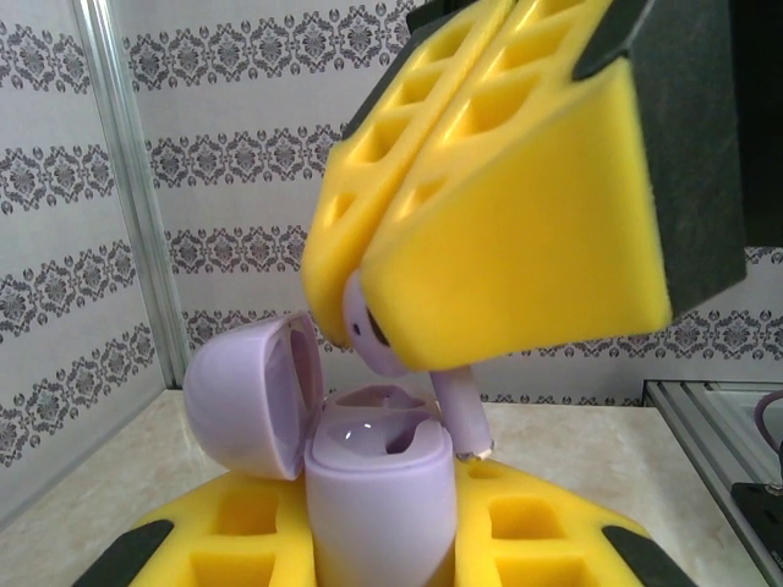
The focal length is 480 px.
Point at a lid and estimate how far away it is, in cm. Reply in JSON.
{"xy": [253, 382], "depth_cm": 6.9}
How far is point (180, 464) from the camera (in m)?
0.573
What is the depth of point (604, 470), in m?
0.511
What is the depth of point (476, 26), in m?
0.081
